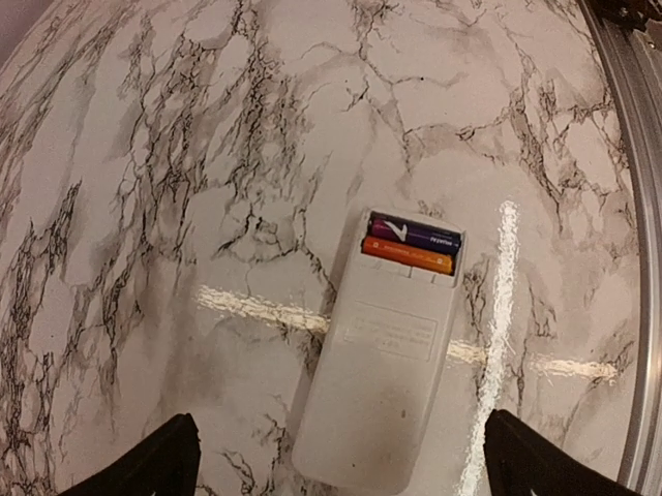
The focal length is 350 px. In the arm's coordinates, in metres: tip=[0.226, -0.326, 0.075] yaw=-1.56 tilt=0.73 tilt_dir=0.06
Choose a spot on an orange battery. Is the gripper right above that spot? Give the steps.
Orange battery: pixel (375, 247)
Spot straight below the gripper: (347, 414)
Offset right in the picture ≈ 0.015 m
Offset up in the picture ≈ 0.075 m
Picture right, in the arm's axes = (cos(yaw), sin(yaw)) = (cos(-1.56), sin(-1.56)) = (0.011, -1.000)
Picture up, in the arm's axes = (-sin(yaw), cos(yaw)) = (1.000, 0.011)
Move = offset right × picture right + offset up × picture up = 0.015 × (0.011, -1.000) + 0.075 × (1.000, 0.011) = (0.075, -0.014) m
New position = tip + move = (0.226, -0.326) + (0.075, -0.014) = (0.301, -0.340) m
Length of the move = √(0.075² + (-0.014)²) = 0.076 m
Lined up (within 0.02 m)? 0.076 ≥ 0.02, so no
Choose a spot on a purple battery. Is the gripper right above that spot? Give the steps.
Purple battery: pixel (389, 227)
Spot straight below the gripper: (347, 414)
Offset right in the picture ≈ 0.022 m
Offset up in the picture ≈ 0.085 m
Picture right, in the arm's axes = (cos(yaw), sin(yaw)) = (cos(-1.56), sin(-1.56)) = (0.011, -1.000)
Picture up, in the arm's axes = (-sin(yaw), cos(yaw)) = (1.000, 0.011)
Move = offset right × picture right + offset up × picture up = 0.022 × (0.011, -1.000) + 0.085 × (1.000, 0.011) = (0.085, -0.021) m
New position = tip + move = (0.226, -0.326) + (0.085, -0.021) = (0.311, -0.347) m
Length of the move = √(0.085² + (-0.021)²) = 0.088 m
Lined up (within 0.02 m)? 0.088 ≥ 0.02, so no
